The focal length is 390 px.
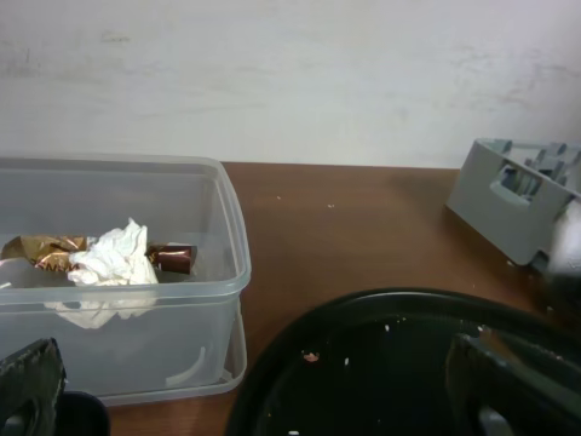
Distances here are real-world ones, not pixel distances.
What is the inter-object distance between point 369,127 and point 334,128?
0.062 meters

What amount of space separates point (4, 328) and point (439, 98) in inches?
26.79

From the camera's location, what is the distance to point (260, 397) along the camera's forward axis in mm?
266

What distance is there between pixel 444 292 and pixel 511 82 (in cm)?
49.9

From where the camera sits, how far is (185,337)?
0.225m

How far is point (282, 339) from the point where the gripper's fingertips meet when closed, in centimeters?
21.3

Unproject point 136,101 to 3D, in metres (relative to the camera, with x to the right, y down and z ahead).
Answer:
(-0.222, -0.168, 0.547)

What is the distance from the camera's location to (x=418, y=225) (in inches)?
21.43

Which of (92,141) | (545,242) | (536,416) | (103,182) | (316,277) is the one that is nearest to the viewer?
(536,416)

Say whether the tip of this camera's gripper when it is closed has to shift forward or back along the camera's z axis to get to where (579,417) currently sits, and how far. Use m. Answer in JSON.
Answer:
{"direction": "back", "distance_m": 0.033}

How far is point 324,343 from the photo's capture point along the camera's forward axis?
32.3 cm

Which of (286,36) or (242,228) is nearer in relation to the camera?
(242,228)

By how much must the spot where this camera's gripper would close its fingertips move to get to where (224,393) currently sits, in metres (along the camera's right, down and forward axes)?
(-0.038, 0.089, 0.178)

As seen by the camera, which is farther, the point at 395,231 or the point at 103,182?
the point at 395,231

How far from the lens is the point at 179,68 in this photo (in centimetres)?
54.2

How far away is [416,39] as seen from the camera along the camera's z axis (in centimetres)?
61.7

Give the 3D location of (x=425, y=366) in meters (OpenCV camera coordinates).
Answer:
(0.108, 0.119, 0.325)

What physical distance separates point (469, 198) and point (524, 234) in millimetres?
102

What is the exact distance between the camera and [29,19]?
1.521ft

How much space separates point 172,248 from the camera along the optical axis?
34.6 cm

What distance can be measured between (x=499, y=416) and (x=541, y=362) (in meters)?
0.331

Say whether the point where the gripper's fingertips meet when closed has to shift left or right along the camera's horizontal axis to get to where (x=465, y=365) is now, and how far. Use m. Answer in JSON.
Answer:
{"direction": "right", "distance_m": 0.048}

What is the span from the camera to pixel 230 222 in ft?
0.903

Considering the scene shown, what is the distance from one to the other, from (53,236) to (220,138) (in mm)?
325

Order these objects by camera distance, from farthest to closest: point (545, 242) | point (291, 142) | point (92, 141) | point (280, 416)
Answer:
1. point (291, 142)
2. point (92, 141)
3. point (545, 242)
4. point (280, 416)

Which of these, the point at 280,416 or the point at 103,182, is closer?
the point at 280,416

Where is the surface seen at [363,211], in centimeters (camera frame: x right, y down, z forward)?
(10.0, -0.9, 55.5)
